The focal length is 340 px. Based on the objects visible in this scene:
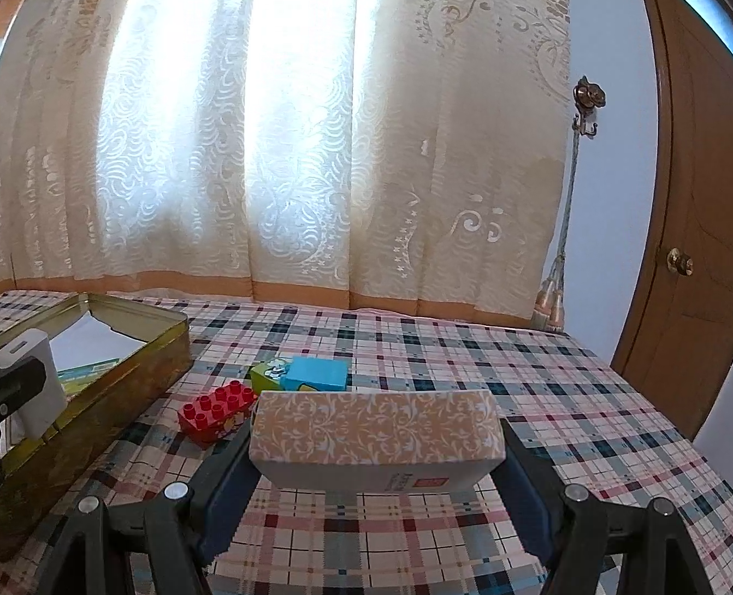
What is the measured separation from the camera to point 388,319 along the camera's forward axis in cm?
48.0

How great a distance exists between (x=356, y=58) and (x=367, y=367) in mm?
411

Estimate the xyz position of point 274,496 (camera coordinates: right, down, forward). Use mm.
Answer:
(-58, 122, 176)

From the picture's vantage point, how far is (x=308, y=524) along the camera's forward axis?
6.29 inches

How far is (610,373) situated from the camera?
39.1 centimetres

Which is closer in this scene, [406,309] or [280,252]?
[280,252]

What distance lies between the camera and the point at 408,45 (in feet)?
1.21

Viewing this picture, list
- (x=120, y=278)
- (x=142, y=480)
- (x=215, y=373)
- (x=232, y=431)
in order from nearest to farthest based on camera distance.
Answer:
(x=142, y=480) < (x=232, y=431) < (x=215, y=373) < (x=120, y=278)

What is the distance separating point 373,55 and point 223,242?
34.3 cm

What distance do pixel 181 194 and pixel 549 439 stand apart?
56.2 centimetres

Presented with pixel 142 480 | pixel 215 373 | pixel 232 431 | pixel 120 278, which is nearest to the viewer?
pixel 142 480

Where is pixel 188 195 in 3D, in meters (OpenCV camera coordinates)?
(-0.262, -0.157, 0.431)

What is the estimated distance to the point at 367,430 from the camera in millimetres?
91

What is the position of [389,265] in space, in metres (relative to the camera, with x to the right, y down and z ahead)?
(0.033, -0.046, 0.485)

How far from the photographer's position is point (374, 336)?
425 millimetres

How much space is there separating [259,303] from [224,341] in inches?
5.18

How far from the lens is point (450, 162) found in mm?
424

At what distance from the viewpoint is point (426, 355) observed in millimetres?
393

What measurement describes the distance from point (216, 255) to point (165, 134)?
0.23 m

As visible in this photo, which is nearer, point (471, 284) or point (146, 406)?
point (146, 406)

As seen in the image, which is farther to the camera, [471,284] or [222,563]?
[471,284]

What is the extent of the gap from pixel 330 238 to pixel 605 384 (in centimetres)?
43.2

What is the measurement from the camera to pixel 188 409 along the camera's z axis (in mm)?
211
